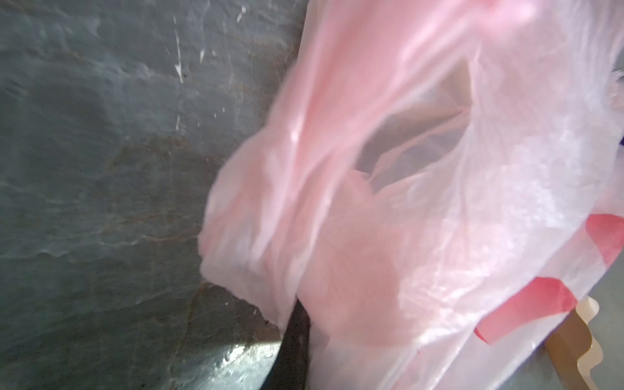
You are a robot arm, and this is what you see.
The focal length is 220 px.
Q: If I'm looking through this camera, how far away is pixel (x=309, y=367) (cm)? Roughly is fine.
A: About 6 centimetres.
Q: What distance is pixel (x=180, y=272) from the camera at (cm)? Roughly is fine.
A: About 9 centimetres.
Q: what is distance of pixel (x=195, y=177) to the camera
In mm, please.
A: About 92 millimetres.
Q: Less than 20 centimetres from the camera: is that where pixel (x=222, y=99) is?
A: Yes.
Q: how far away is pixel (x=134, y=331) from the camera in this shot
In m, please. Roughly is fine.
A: About 0.08 metres.
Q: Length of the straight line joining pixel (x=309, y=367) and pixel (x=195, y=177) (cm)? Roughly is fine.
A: About 8 centimetres.
